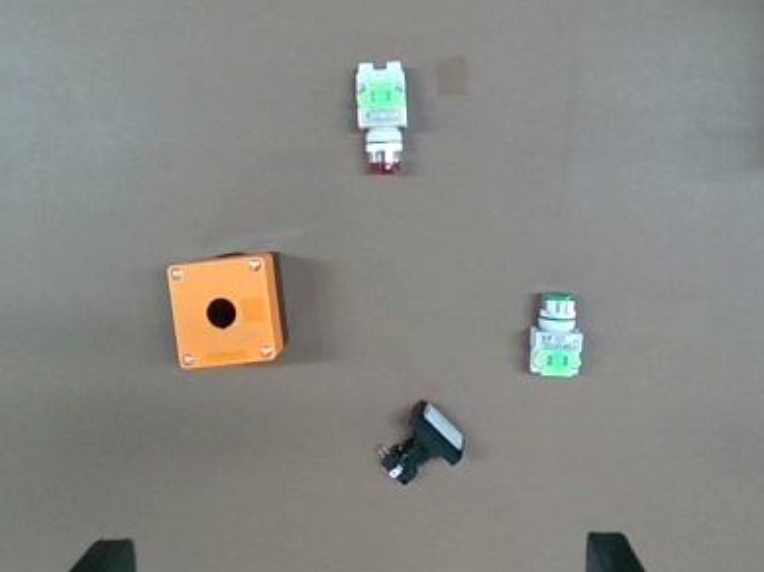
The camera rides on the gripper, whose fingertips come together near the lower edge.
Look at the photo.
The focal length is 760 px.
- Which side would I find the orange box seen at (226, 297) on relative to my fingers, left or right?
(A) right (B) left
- B
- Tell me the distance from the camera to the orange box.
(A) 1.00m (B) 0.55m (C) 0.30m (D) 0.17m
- B
